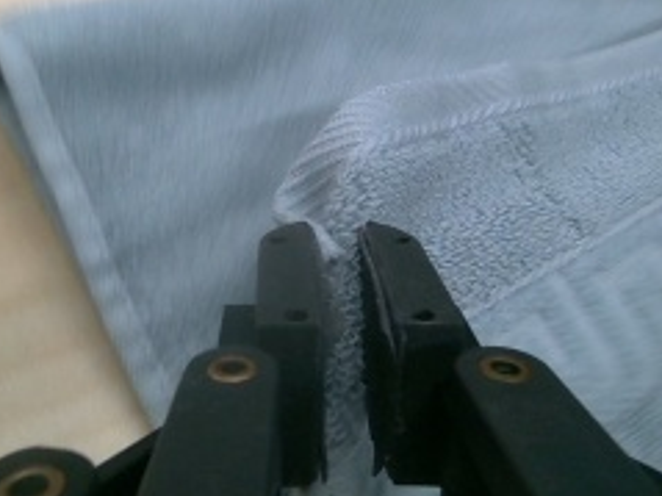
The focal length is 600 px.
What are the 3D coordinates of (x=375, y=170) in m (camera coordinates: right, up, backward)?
(0.009, 0.016, -0.123)

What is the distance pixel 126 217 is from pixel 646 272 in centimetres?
14.5

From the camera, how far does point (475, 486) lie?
0.234ft

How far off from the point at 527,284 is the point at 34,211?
0.408 feet

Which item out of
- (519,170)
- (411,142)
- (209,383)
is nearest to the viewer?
(209,383)

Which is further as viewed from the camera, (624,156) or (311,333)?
(624,156)

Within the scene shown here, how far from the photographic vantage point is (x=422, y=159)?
0.137m

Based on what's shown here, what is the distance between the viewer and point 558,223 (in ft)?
0.554

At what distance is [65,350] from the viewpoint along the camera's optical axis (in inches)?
5.14

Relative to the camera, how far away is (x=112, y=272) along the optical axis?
123 millimetres

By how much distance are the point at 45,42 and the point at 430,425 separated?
114 millimetres

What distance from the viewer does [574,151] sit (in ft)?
0.587

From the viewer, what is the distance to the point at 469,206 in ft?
0.487

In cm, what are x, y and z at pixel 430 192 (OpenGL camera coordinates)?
(2.2, 1.3, -13.8)

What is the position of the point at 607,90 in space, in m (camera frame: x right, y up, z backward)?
(0.084, 0.048, -0.190)

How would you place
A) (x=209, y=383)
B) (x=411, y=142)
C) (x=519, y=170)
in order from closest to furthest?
(x=209, y=383)
(x=411, y=142)
(x=519, y=170)

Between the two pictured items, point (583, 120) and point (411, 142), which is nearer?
point (411, 142)

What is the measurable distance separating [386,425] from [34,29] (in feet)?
0.371

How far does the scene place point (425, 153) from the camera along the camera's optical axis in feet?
0.457

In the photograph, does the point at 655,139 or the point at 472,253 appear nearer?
the point at 472,253

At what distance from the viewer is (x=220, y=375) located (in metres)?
0.069

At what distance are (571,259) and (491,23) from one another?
10.6 centimetres

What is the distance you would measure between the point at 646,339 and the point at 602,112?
0.068 metres
